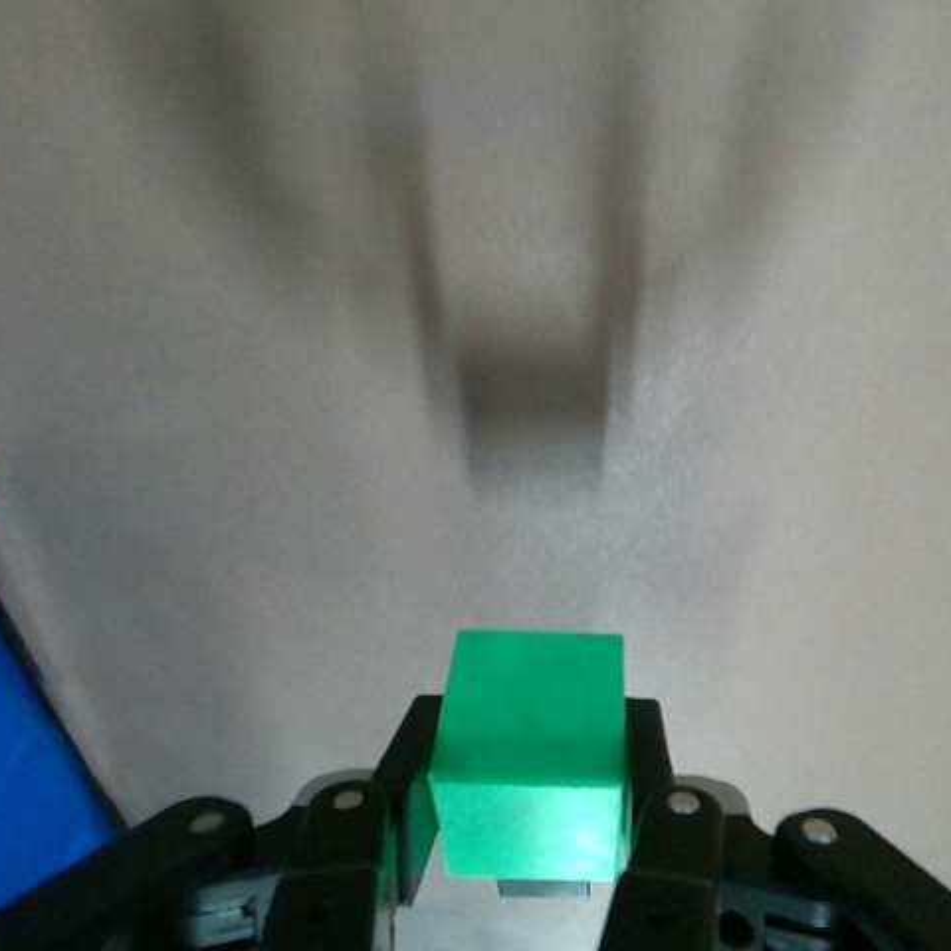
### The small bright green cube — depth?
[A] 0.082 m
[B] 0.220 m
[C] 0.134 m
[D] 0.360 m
[C] 0.134 m

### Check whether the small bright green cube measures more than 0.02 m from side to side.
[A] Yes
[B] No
[A] Yes

